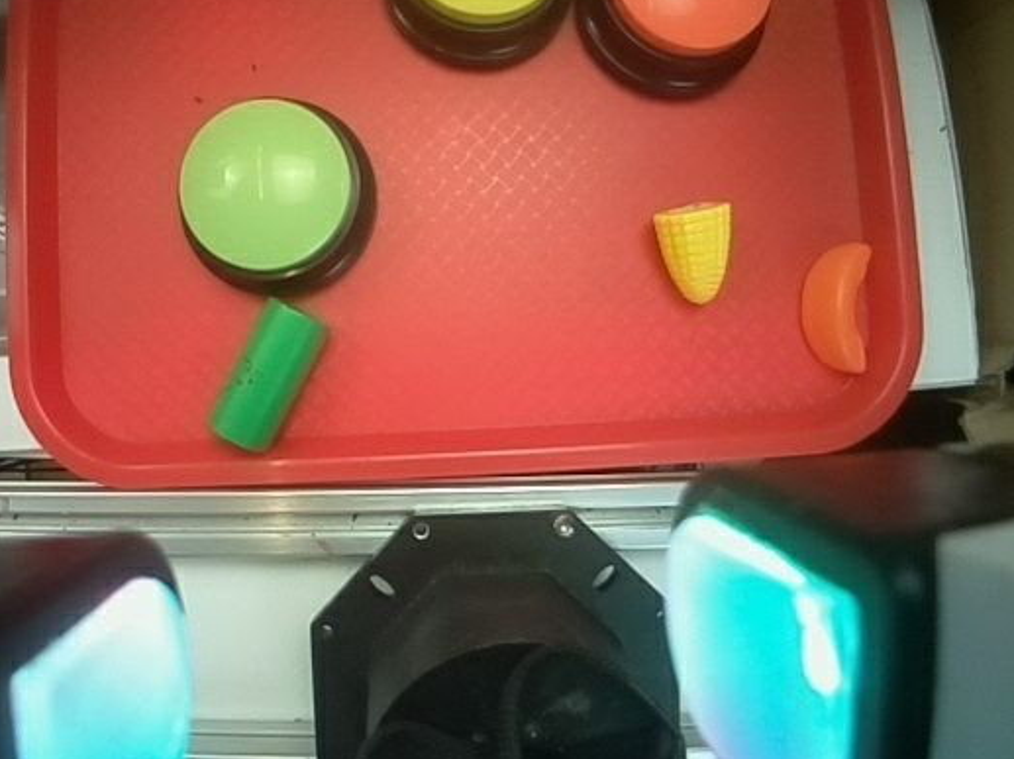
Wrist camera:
[INFO] longest side of the cylinder @ (267, 375) (meters): 0.062
[INFO] the cylinder @ (267, 375) width (real) (meters): 0.029
[INFO] camera-to-cylinder @ (267, 375) distance (meters): 0.269
[INFO] 3D distance between the cylinder @ (267, 375) and the green button @ (273, 187) (meters): 0.078
